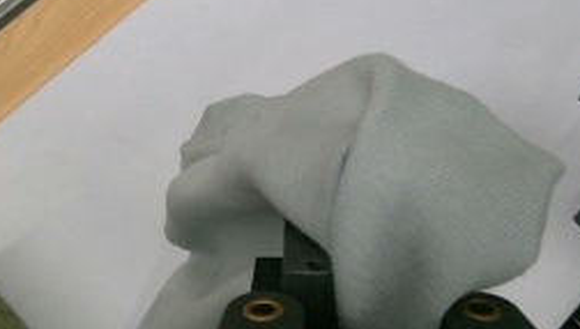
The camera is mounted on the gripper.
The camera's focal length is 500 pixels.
what depth is the grey garment located at [401, 192] at
Give it in cm. No need to be exact.
=> 7 centimetres
is the spot at [254, 88] more distant from the lens than the spot at [401, 325]
=> yes
What depth would a depth sensor at the camera report for the spot at [118, 88] in cm? No need to be exact.
=> 49 centimetres
Depth difference? the spot at [28, 185] vs. the spot at [291, 192]. Give it in cm. No need to be exact.
=> 37 centimetres
How far off is the spot at [81, 26] from whoever took this picture in cm? No need to be exact.
=> 53 centimetres
